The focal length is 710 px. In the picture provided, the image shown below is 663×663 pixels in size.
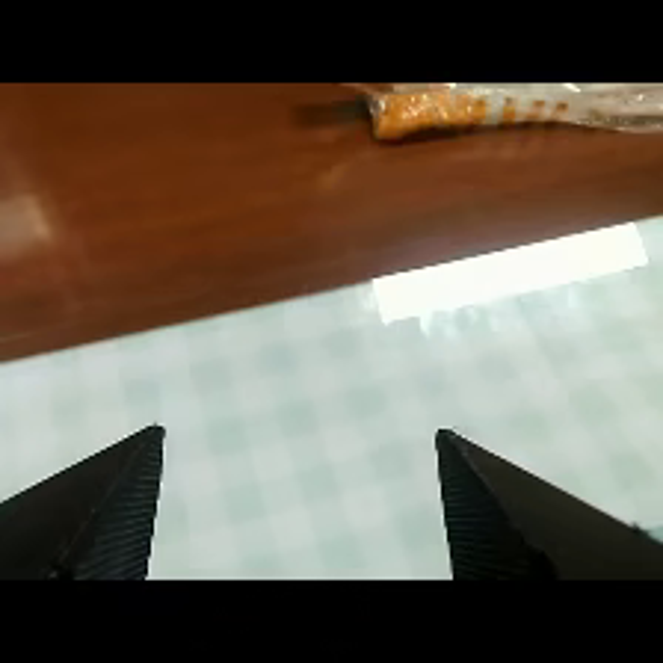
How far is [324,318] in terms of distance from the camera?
825 millimetres

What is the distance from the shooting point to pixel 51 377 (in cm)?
78.1

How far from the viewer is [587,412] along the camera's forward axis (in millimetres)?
759

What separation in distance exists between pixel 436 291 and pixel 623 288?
224 mm

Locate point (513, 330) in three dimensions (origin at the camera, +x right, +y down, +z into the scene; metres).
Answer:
(0.235, -0.015, 0.817)

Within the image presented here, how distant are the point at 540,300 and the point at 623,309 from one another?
96 mm

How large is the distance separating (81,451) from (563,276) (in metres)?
0.589

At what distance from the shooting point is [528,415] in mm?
757

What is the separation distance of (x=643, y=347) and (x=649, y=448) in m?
0.127

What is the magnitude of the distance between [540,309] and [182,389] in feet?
1.386

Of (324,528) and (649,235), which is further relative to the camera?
(649,235)

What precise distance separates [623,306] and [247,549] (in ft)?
1.691

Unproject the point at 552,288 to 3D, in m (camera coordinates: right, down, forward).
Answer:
(0.290, -0.065, 0.850)

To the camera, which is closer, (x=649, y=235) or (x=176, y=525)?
(x=176, y=525)

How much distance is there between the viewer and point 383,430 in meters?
0.747

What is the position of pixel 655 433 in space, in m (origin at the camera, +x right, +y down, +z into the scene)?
(0.363, 0.095, 0.745)

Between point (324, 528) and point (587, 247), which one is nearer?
point (324, 528)

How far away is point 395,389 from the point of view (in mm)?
774

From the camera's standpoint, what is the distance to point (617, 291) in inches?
33.33

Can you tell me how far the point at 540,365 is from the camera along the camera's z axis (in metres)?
0.791

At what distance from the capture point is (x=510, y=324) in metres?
0.821
